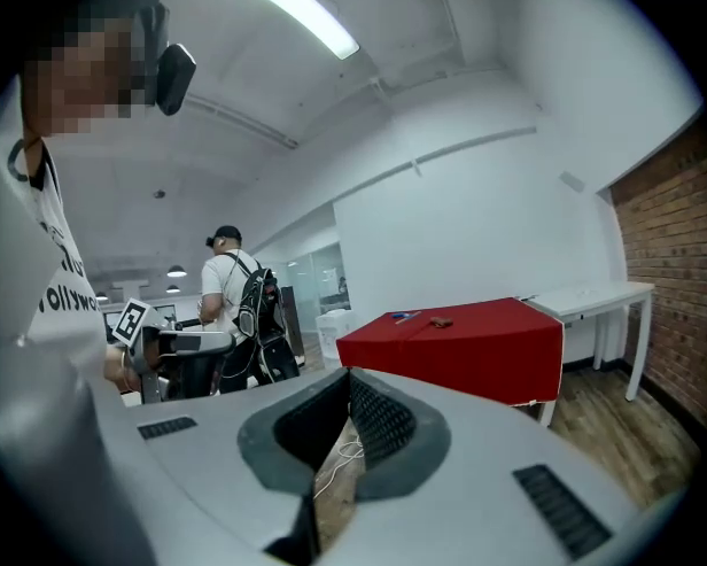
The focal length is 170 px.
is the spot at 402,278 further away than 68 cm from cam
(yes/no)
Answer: Yes.
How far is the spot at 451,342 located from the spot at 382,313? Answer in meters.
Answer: 1.078 m.
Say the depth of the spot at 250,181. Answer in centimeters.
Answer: 298.9 cm.
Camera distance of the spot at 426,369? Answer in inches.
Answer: 30.4 in.
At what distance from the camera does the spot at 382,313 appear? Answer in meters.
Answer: 1.776 m.
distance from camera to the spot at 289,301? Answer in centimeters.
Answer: 268.6 cm.
